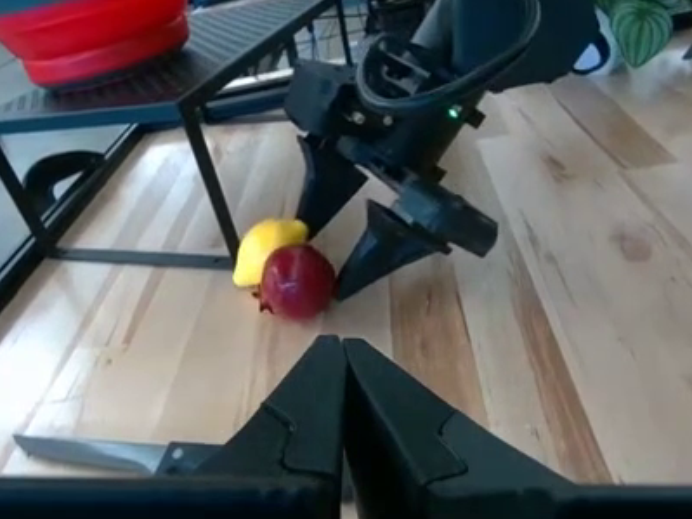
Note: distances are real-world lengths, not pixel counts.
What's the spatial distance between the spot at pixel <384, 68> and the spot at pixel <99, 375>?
about 26.3 centimetres
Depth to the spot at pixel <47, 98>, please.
about 43.2 centimetres
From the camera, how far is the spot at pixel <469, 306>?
about 35.2 centimetres
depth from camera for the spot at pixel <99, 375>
about 35.5 centimetres
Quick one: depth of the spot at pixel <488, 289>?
about 36.4 centimetres
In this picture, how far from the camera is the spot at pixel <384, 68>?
about 32.6 centimetres
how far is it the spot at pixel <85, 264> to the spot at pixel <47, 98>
about 14.7 centimetres
